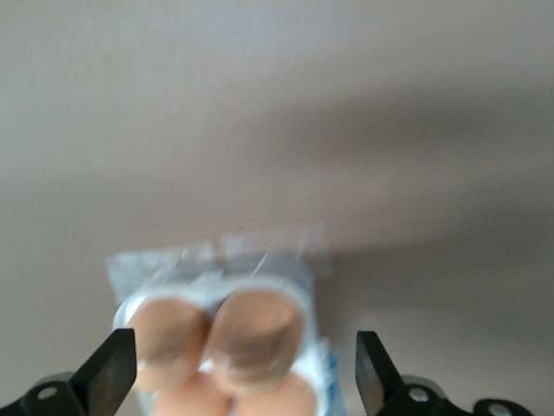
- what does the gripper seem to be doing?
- probably reaching to grab the wrapped package
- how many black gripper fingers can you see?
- two
- Using depth, how far is the spot at pixel (450, 398) from the spot at (224, 289)?
- ~15.2 centimetres
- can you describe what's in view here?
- a white tray wrapped in clear plastic holds several round, brownish items that look like eggs or buns, on a plain beige-grey surface. black gripper fingers come in from the bottom corners, and soft shadows fall across the right side. the picture is a bit blurry.
